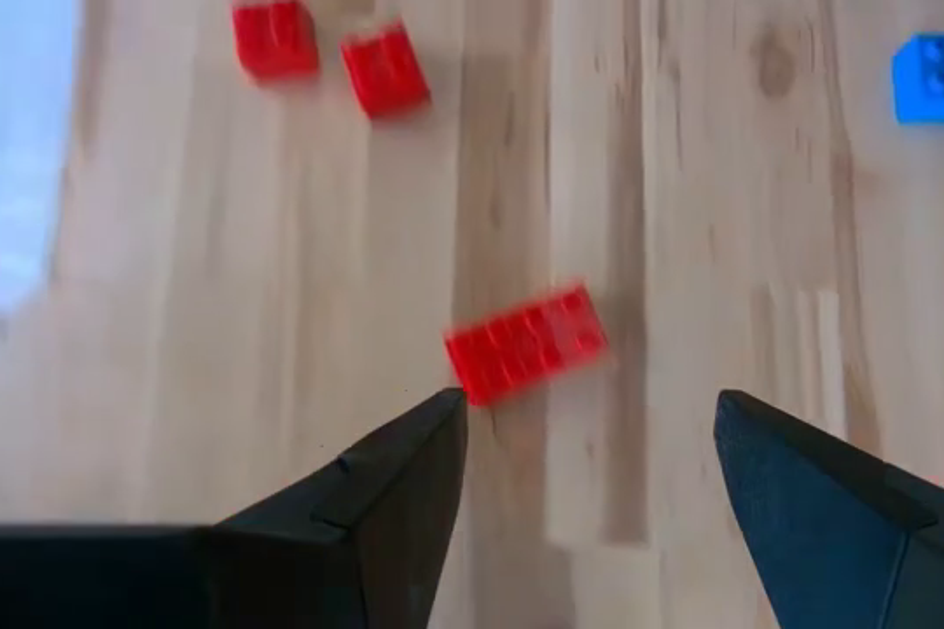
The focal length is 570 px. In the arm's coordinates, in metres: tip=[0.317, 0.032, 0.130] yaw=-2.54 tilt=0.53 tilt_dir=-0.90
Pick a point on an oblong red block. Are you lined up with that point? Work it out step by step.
Oblong red block: pixel (525, 343)
Going straight down, the gripper lands at: (589, 422)
Gap right in the image ≈ -0.027 m
Gap up in the image ≈ 0.033 m
Image right, in the arm's axes = (cos(yaw), sin(yaw)) = (cos(-2.54), sin(-2.54)) = (-0.824, -0.566)
Image up, in the arm's axes = (-sin(yaw), cos(yaw)) = (0.566, -0.824)
Move = gap right · image right + gap up · image up = -0.027 · (-0.824, -0.566) + 0.033 · (0.566, -0.824) = (0.041, -0.012) m
Target = tip + move = (0.317, 0.032) + (0.041, -0.012) = (0.358, 0.020) m
Distance to move = √(0.041² + (-0.012)²) = 0.043 m
Lined up (within 0.02 m)? 0.043 ≥ 0.02, so no
